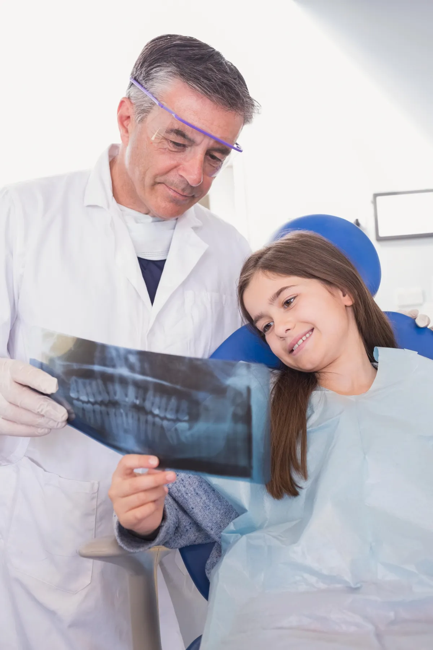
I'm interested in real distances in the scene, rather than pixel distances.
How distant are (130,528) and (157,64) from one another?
0.91 metres

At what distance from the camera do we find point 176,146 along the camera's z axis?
1.15m

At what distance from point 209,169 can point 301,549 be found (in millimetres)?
785

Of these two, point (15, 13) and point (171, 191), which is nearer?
point (171, 191)

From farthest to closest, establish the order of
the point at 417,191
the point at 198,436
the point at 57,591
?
the point at 417,191 → the point at 57,591 → the point at 198,436

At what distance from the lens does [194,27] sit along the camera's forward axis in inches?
110

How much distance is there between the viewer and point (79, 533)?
1.17 m

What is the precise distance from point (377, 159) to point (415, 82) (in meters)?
0.40

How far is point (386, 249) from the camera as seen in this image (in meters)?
2.77

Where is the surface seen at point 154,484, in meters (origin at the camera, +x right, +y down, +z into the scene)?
(-0.09, 0.24, 0.83)

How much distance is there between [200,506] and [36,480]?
350 millimetres

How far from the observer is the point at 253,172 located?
116 inches

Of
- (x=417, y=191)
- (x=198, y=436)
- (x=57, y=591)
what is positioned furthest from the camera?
(x=417, y=191)

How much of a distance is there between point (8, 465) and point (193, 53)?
94 cm

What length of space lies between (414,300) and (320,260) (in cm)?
163

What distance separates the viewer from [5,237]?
1190 millimetres

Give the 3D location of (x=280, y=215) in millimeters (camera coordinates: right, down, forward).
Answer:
(332, -568, 2918)

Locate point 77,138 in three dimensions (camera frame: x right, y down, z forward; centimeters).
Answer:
(-75, -100, 301)

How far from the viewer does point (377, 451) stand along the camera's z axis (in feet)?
3.51

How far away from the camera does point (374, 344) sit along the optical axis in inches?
52.4

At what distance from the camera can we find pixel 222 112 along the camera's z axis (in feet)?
3.77

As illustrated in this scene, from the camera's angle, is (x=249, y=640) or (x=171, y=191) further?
(x=171, y=191)

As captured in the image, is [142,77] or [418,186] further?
[418,186]
